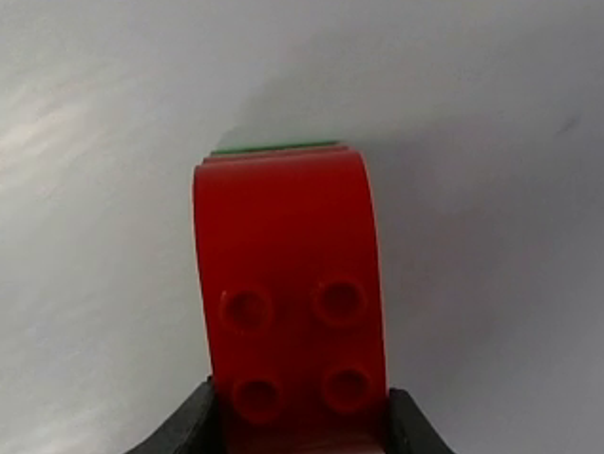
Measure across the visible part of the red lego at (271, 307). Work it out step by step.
True size ≈ 3.1 cm
Endpoints: (206, 314), (380, 298)
Size in the image = √((380 - 206)² + (314 - 298)²) = 175 px
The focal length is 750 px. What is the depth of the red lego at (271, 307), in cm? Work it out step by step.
Depth = focal length × true size / size in the image = 750 × 3.1 / 175 = 13.3 cm
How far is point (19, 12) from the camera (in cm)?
17.3
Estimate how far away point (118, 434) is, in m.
0.200
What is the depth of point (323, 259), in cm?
12.7
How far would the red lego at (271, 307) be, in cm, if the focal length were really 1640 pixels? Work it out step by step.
Depth = focal length × true size / size in the image = 1640 × 3.1 / 175 = 29.1 cm
